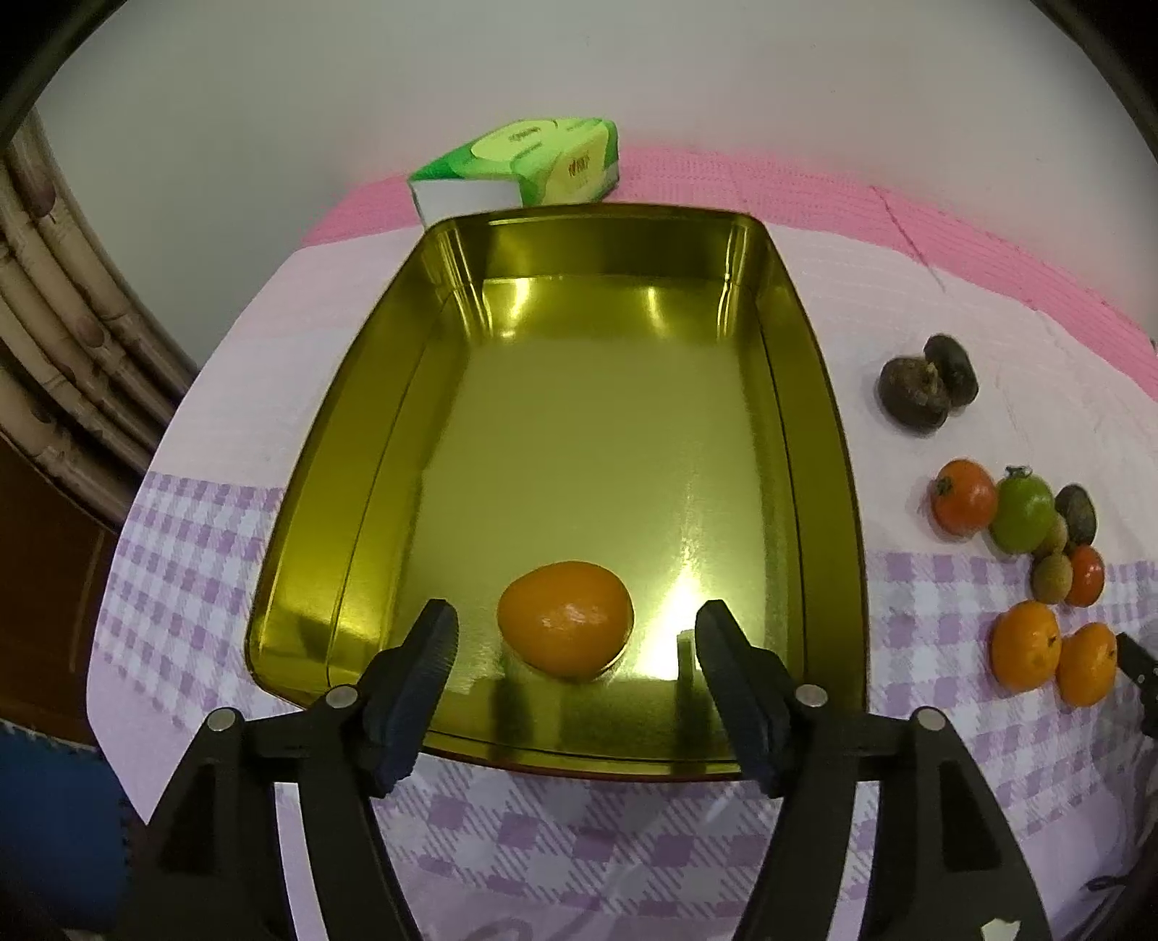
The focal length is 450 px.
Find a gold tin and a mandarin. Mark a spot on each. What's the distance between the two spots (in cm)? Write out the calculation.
Gold tin: at (826, 435), depth ~ 12.6 cm
Mandarin: at (565, 617), depth ~ 12.0 cm
Gap across the image ~ 9.8 cm
Depth gap = 12.6 - 12.0 = 0.6 cm
Total distance = sqrt(gap across the image**2 + depth gap**2) = sqrt(9.8**2 + 0.6**2) = 9.8 cm
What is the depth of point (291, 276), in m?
0.30
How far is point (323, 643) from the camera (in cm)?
14.1
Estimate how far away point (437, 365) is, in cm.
21.1
